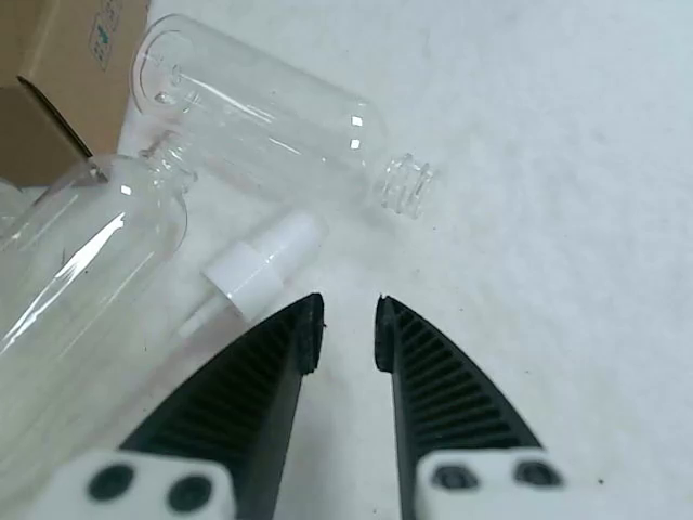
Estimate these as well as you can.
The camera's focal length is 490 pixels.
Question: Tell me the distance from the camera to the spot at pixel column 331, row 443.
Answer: approximately 0.152 meters

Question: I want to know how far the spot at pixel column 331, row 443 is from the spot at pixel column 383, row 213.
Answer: approximately 0.085 meters

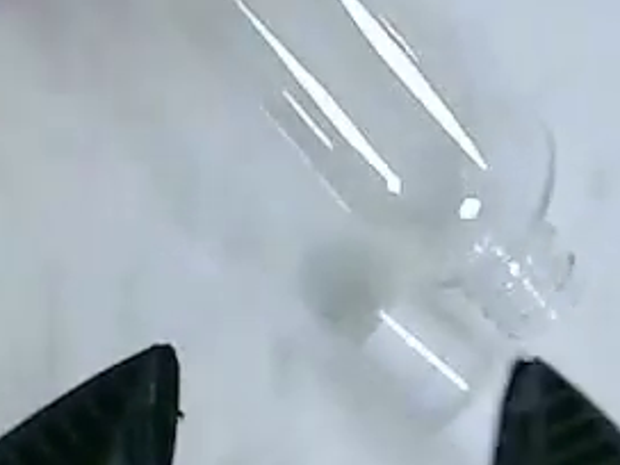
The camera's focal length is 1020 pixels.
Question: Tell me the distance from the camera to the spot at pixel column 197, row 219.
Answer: approximately 0.207 meters

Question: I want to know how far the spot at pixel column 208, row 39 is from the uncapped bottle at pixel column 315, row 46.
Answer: approximately 0.021 meters

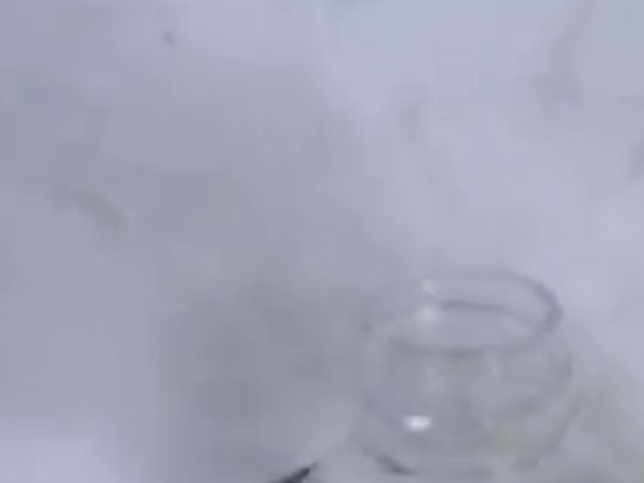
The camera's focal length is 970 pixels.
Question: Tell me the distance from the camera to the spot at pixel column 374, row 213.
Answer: approximately 0.119 meters

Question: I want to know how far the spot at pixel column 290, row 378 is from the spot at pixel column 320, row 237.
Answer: approximately 0.019 meters

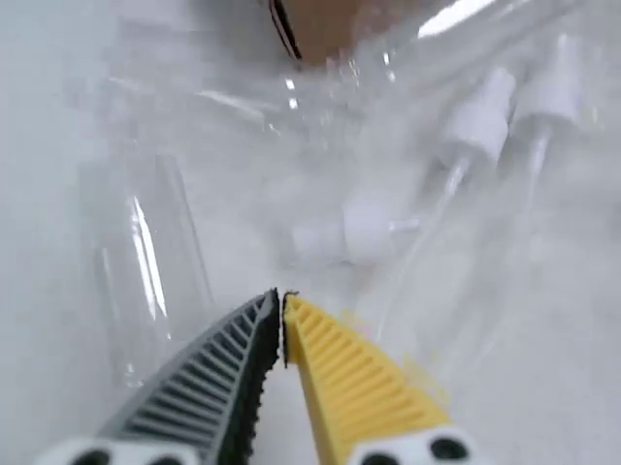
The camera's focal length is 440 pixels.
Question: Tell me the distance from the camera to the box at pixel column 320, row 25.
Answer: approximately 0.189 meters

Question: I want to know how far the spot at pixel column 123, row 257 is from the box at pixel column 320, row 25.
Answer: approximately 0.135 meters

